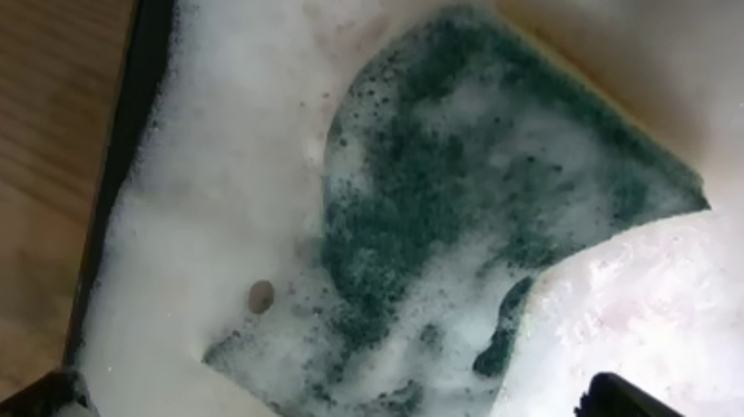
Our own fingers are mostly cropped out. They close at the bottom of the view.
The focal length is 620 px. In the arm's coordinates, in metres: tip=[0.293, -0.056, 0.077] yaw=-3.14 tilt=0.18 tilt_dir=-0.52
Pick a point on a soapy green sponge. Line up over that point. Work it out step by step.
Soapy green sponge: at (486, 222)
Going straight down, the gripper lands at: (376, 210)
Gap right in the picture ≈ 0.029 m
Gap up in the picture ≈ 0.000 m
Picture right, in the arm's axes = (cos(yaw), sin(yaw)) = (cos(-3.14), sin(-3.14)) = (-1.000, -0.002)
Picture up, in the arm's axes = (-sin(yaw), cos(yaw)) = (0.002, -1.000)
Move = gap right × picture right + gap up × picture up = 0.029 × (-1.000, -0.002) + 0.000 × (0.002, -1.000) = (-0.029, 0.000) m
New position = tip + move = (0.293, -0.056) + (-0.029, 0.000) = (0.264, -0.056) m
Distance to move = √((-0.029)² + 0.000²) = 0.029 m
Lined up before the move (within 0.02 m)? 0.029 ≥ 0.02, so no
